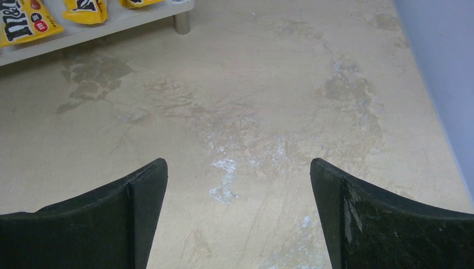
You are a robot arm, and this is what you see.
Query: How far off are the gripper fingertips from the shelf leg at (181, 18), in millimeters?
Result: 313 millimeters
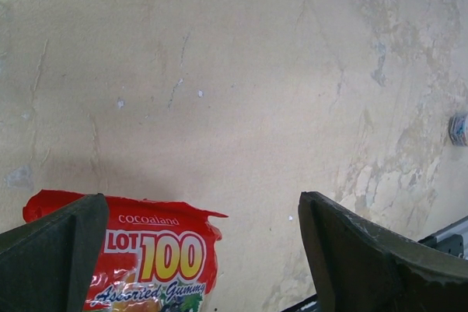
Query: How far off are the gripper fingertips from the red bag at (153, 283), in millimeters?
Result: 72 millimeters
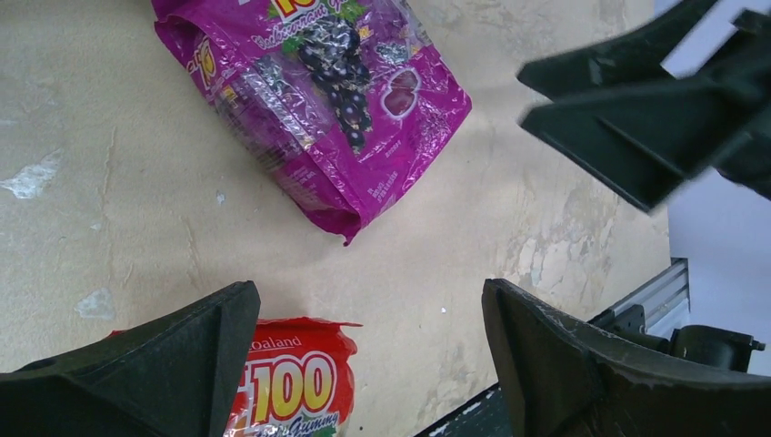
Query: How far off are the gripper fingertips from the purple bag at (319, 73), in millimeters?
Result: 142 millimeters
